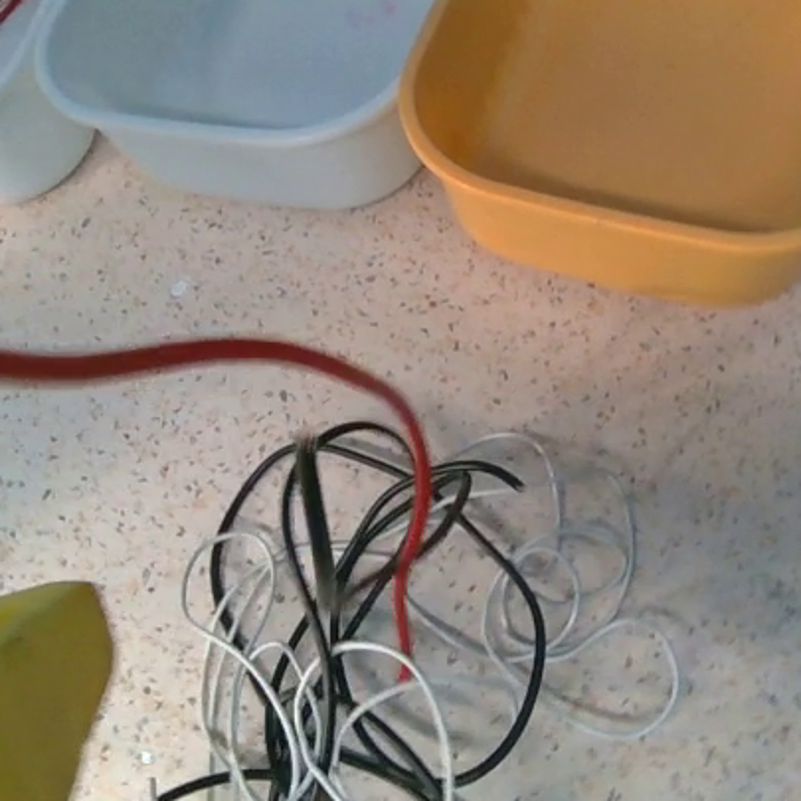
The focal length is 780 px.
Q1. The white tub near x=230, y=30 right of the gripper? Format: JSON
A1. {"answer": false}

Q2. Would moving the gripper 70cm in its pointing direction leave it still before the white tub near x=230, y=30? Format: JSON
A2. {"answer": false}

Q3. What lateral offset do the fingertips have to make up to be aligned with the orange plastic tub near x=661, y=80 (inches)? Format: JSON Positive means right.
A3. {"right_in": 3.1}

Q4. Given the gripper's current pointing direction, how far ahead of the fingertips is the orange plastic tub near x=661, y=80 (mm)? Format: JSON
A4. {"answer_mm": 280}

